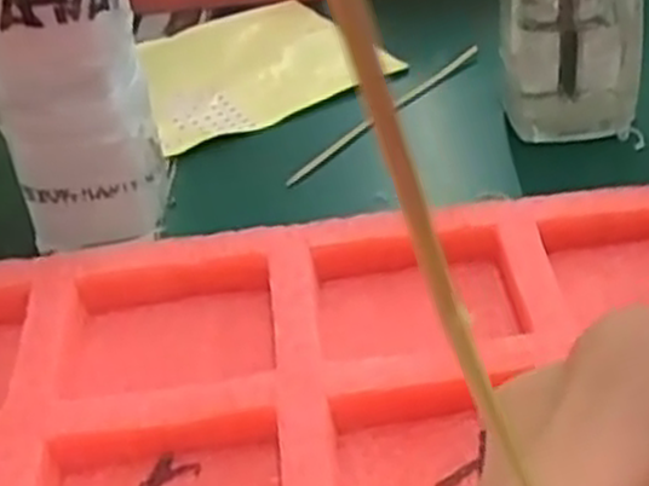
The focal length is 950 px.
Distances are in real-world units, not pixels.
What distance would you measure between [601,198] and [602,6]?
5.19 inches

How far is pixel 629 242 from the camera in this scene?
338 millimetres

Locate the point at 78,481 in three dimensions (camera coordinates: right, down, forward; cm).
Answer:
(-7.0, 6.9, 28.3)

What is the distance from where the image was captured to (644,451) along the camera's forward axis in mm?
130

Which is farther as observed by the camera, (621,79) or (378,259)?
(621,79)

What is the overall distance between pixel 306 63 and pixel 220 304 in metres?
0.216

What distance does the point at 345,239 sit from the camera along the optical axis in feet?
1.094

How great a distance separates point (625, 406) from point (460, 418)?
0.151 meters

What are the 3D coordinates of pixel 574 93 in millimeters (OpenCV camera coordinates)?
(117, -70, 435)

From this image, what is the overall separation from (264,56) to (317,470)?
0.317m

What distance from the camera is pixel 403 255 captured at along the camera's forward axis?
33.4cm

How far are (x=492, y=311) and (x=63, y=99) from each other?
0.569ft

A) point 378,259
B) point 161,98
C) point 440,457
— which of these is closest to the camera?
point 440,457

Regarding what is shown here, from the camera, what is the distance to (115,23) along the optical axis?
357 millimetres

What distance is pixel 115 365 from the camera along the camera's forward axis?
1.009ft

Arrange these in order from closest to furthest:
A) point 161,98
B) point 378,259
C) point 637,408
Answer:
point 637,408
point 378,259
point 161,98

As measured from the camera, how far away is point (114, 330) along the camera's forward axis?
1.087 feet

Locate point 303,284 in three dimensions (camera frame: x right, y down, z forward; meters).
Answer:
(-0.006, 0.014, 0.314)

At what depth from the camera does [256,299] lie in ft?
1.097

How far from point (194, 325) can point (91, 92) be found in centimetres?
9.7

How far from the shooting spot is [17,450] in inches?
10.77

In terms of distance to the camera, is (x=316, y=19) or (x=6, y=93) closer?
(x=6, y=93)

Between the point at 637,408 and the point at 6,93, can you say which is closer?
the point at 637,408
